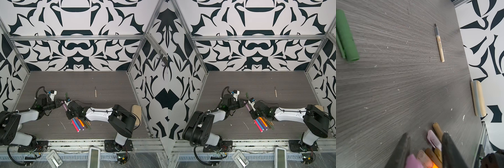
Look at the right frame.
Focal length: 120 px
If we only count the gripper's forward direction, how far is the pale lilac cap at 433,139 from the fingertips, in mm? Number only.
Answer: 97
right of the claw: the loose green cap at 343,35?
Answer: No
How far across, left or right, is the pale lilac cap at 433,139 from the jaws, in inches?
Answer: right 0.8
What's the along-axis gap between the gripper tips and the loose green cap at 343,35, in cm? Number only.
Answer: 8.0
